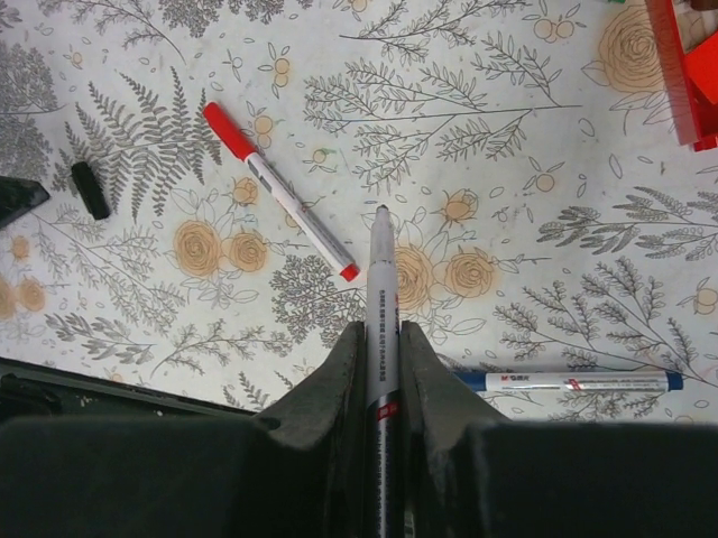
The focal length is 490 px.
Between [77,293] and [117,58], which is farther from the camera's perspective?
[77,293]

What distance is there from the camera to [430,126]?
0.269 metres

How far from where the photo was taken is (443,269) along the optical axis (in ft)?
0.920

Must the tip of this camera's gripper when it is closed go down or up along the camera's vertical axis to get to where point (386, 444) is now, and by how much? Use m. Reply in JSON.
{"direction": "down", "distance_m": 0.018}

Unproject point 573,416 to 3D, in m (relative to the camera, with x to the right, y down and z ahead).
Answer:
(0.122, 0.084, 0.266)

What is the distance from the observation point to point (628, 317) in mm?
248

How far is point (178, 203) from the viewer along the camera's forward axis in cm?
34.1

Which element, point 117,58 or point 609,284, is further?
point 117,58

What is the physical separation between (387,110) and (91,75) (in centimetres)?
22.1

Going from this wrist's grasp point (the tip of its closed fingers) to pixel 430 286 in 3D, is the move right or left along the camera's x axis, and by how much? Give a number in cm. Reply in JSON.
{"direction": "right", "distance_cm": 3.4}

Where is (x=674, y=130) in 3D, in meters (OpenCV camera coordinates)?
(0.154, -0.067, 0.226)

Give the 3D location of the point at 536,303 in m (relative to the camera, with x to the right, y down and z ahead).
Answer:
(0.099, 0.019, 0.264)

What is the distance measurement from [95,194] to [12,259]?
11.5 centimetres

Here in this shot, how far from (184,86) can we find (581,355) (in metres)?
0.296

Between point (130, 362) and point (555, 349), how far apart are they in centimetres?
31.2

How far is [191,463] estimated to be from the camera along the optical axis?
0.108 feet

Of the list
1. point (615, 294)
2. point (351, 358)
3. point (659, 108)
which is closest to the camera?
point (351, 358)

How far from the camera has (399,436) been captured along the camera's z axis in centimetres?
10.7

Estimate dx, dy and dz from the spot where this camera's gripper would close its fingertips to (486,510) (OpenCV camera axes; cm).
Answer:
(0.1, -0.2, -11.4)

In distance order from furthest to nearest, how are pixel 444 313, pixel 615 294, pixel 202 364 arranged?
1. pixel 202 364
2. pixel 444 313
3. pixel 615 294

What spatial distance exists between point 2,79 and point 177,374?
0.260 m

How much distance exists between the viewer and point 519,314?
10.56 inches

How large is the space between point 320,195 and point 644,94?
18.3cm

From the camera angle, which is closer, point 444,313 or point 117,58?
point 444,313

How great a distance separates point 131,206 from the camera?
1.170ft

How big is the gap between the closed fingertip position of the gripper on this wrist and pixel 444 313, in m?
0.142

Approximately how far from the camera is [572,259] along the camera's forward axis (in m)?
0.253
